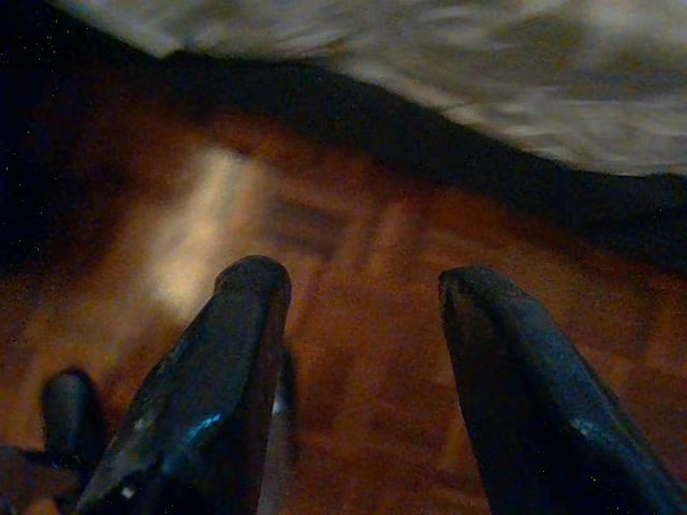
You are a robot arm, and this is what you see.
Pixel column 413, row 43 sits 38.5 centimeters from the camera.
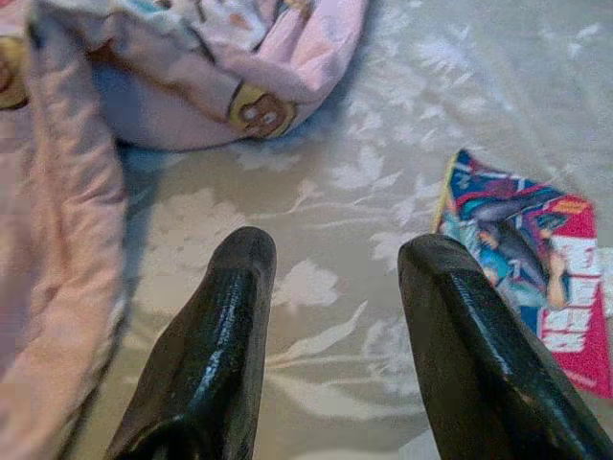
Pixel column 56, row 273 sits 26.3 centimeters from the camera.
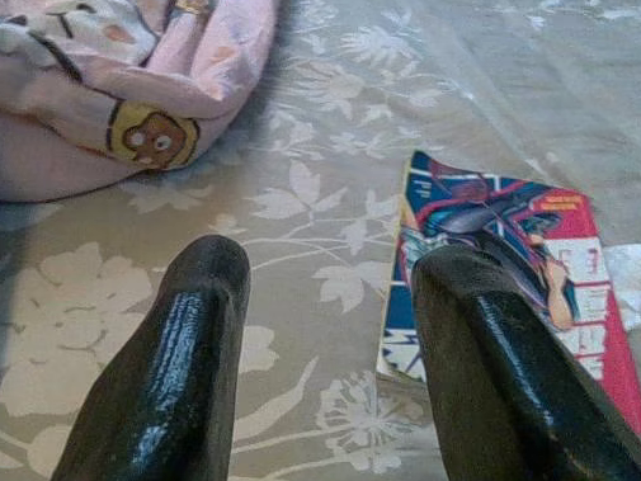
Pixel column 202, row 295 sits 7.3 centimeters from the camera.
